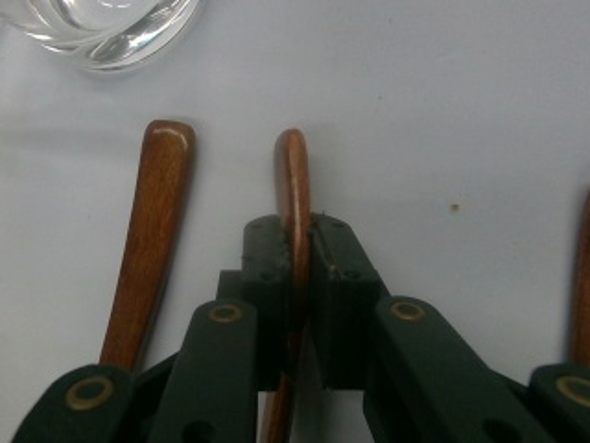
<question>the camera and the dark wooden spoon at pixel (292, 174) less than 5 centimeters apart?</question>
<answer>no</answer>
<question>Please determine whether the spot at (41, 63) is closer to the camera than the spot at (397, 233).</question>
<answer>no</answer>
<question>I'm checking: the spot at (323, 128) further than 21 centimeters from the camera?</question>
<answer>no</answer>
<question>Work out how far the spot at (76, 89) is from the camera's viewpoint.</question>
<answer>It's 12.8 centimeters away.</answer>
<question>Camera distance of the spot at (541, 82)?</question>
<answer>That's 11.1 centimeters.</answer>
<question>Give me the depth of the spot at (89, 61).</question>
<answer>It's roughly 11.9 centimeters from the lens.</answer>
<question>Measure the straight-line distance from the dark wooden spoon at pixel (292, 174) to the spot at (115, 67).</question>
<answer>7.6 centimeters</answer>
<question>How far back from the lens is the spot at (115, 67)?</question>
<answer>About 12.4 centimeters from the camera.</answer>
